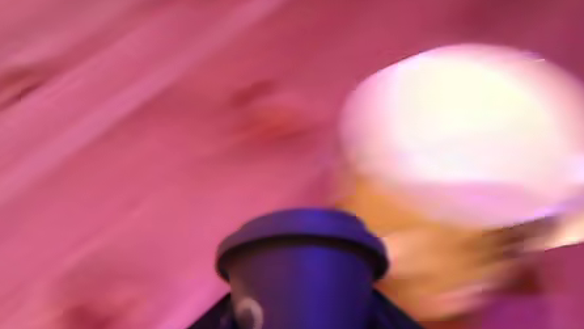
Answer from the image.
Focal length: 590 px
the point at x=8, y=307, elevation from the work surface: 0.000 m
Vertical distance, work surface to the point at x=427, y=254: 0.051 m
